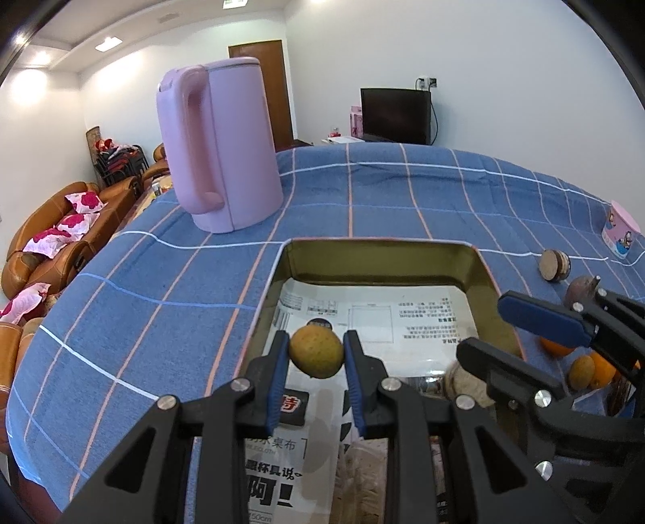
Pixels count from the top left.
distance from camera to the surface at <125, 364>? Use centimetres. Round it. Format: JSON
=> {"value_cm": 15}
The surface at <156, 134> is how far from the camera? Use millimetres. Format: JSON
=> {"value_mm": 2766}
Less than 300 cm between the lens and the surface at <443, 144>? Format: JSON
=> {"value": true}
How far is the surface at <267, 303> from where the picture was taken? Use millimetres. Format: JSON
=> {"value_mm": 148}
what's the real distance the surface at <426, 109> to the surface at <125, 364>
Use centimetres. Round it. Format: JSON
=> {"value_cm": 172}
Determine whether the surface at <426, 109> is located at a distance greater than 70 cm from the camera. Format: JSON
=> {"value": true}
